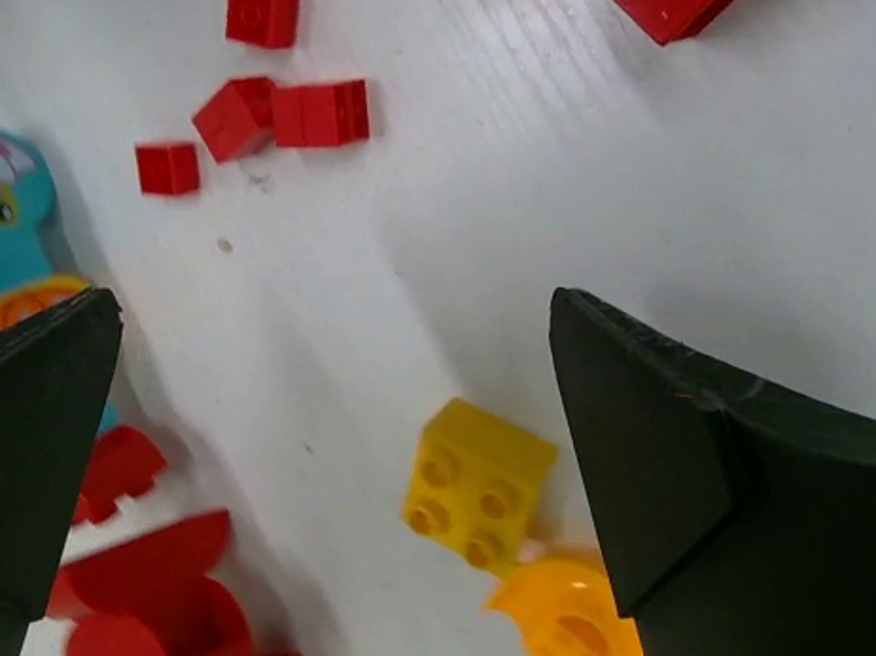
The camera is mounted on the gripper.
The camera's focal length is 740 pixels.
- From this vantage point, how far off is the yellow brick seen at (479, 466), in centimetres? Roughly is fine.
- 18cm
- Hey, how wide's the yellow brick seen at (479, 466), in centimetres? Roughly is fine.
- 3cm
